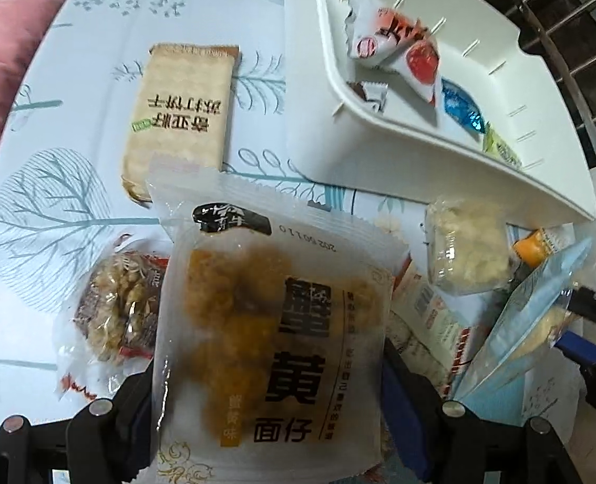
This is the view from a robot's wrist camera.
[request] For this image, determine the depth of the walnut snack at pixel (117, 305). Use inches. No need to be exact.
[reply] 5 in
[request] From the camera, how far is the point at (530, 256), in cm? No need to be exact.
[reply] 26 cm
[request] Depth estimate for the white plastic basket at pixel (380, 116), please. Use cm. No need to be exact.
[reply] 12 cm
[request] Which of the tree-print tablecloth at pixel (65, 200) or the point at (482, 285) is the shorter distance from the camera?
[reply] the tree-print tablecloth at pixel (65, 200)
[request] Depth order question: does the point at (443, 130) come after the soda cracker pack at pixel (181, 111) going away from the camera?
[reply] yes
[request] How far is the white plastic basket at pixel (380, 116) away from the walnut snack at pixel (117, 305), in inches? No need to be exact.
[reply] 6 in
